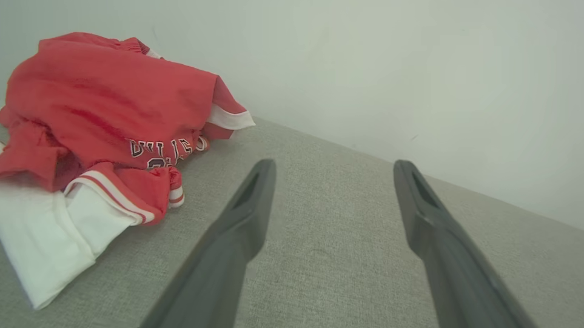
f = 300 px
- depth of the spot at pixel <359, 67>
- 600 mm
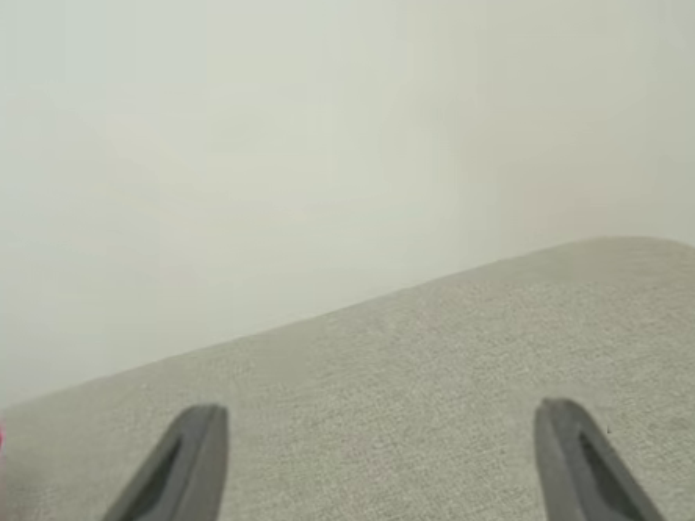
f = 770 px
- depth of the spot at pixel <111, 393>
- 433 mm
